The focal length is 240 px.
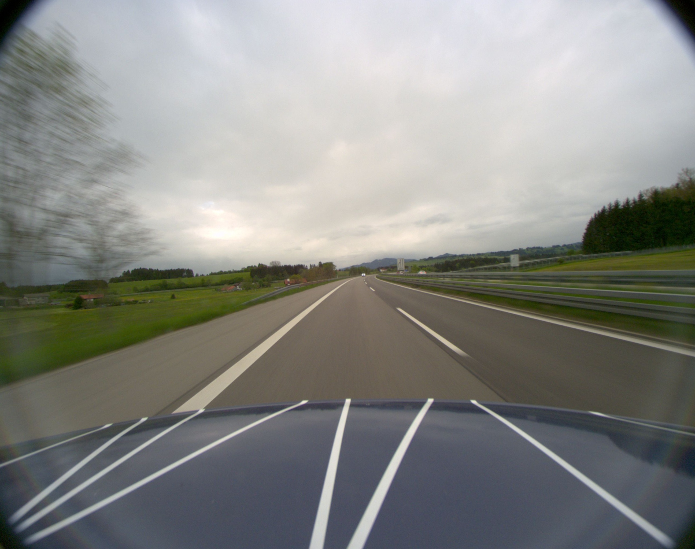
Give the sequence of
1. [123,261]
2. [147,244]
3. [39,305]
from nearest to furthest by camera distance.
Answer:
1. [39,305]
2. [123,261]
3. [147,244]

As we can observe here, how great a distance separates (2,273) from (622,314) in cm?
1597

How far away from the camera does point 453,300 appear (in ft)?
43.9

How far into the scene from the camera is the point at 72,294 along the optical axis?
30.0 ft

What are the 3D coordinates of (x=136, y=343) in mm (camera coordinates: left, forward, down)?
(5222, 6000, 1628)

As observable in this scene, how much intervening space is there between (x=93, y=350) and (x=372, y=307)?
9022mm

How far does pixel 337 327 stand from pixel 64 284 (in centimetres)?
1160

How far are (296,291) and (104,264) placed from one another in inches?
550

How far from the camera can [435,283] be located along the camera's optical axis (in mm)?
20079

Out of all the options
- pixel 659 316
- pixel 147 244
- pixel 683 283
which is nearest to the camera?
pixel 659 316

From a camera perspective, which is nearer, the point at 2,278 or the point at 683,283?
the point at 2,278

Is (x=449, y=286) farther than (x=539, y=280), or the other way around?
(x=449, y=286)

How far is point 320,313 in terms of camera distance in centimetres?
1062

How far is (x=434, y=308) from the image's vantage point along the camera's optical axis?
10.8 m

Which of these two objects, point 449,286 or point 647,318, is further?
point 449,286

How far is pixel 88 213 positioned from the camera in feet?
30.3

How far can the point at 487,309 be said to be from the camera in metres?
10.4

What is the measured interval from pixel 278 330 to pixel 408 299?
8984 millimetres

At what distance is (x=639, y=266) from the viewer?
4633 cm

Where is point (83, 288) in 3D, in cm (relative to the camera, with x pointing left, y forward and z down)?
(1077, 991, 46)

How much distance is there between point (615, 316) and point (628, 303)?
16.4 inches

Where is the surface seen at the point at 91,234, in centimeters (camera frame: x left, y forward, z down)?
(1063, 1007, -177)

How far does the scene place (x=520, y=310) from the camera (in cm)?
909
